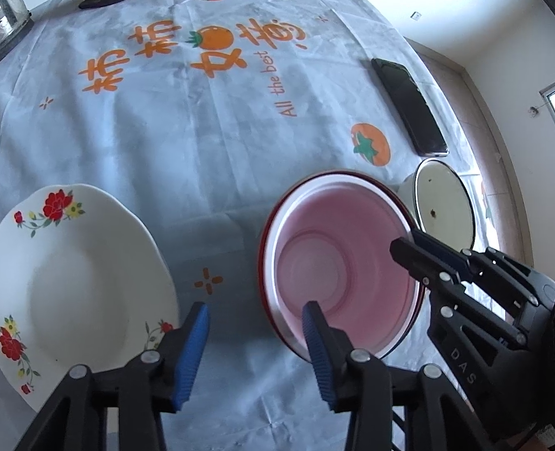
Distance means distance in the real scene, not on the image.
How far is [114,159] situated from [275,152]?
143 mm

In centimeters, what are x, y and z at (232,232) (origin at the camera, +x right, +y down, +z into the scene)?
(-3.5, 0.6, 19.3)

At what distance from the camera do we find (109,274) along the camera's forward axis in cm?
14.4

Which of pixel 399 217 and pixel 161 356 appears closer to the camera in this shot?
pixel 161 356

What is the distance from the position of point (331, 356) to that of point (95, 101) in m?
0.285

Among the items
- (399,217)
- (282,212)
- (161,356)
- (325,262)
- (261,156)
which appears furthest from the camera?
(261,156)

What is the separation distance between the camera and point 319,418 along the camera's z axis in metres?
0.177

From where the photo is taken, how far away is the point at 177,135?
0.198 meters

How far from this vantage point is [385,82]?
28.4cm

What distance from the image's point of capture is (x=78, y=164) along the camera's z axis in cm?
16.8

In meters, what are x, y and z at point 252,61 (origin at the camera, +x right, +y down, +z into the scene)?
(-0.024, -0.184, 0.238)

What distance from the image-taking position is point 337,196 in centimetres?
16.2

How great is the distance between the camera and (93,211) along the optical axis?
133 mm

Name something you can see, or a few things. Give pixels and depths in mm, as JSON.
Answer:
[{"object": "white enamel bowl", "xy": [444, 206], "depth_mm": 246}, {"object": "pink plastic bowl", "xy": [344, 264], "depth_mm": 186}]

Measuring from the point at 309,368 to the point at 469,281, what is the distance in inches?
5.62

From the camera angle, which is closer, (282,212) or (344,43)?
(282,212)

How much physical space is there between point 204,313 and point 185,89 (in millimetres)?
210

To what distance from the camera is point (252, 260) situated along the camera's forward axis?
0.193 meters
